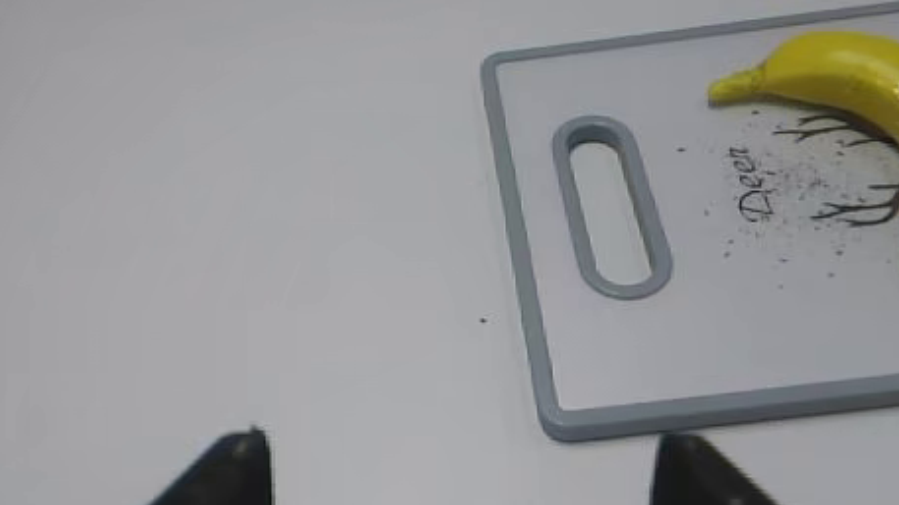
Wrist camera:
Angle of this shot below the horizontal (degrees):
51
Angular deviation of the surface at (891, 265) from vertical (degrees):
90
